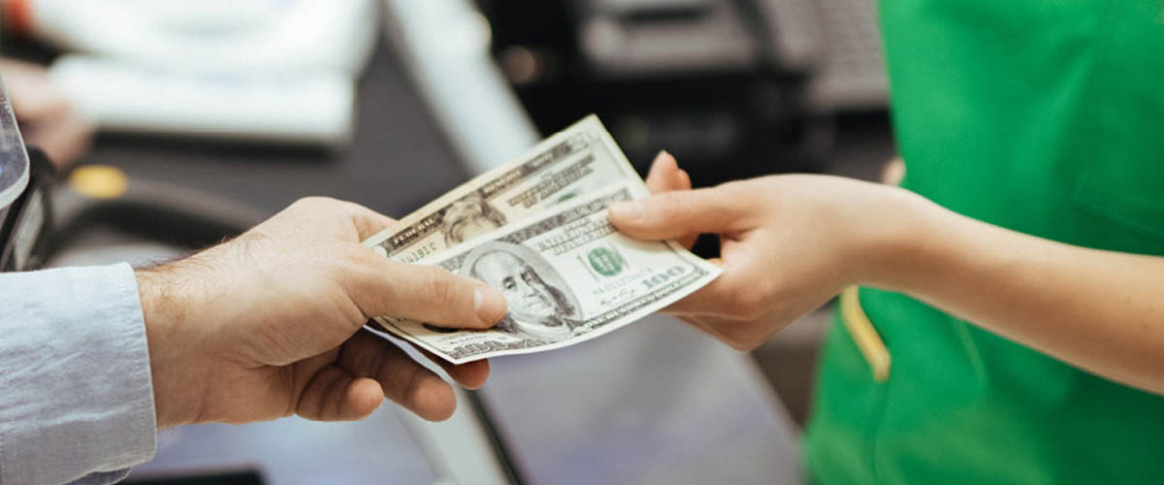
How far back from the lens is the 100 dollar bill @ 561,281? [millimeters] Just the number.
731

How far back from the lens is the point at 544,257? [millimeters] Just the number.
735

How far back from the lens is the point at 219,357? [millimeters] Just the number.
653

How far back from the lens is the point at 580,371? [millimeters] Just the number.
903

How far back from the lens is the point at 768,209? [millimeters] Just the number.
697

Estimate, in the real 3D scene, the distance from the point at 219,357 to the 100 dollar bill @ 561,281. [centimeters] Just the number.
16.6

